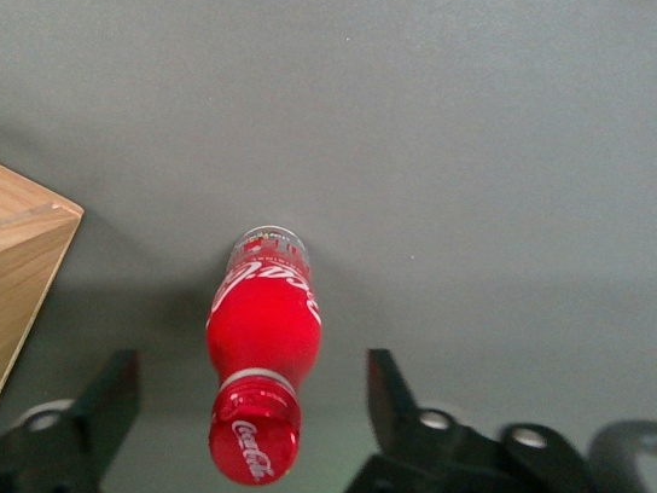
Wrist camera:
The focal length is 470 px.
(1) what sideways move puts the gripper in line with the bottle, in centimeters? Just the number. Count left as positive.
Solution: -0.5
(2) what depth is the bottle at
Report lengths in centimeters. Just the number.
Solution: 18.3
